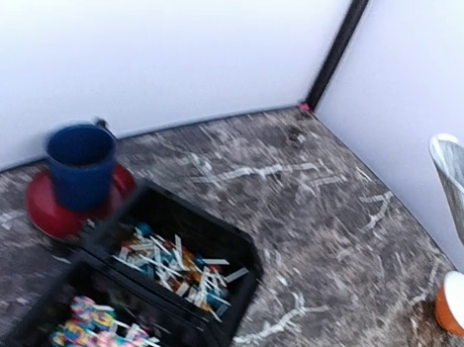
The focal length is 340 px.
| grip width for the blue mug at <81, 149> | 3in |
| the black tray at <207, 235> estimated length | 7in |
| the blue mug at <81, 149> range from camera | 17in |
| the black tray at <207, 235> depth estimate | 16in |
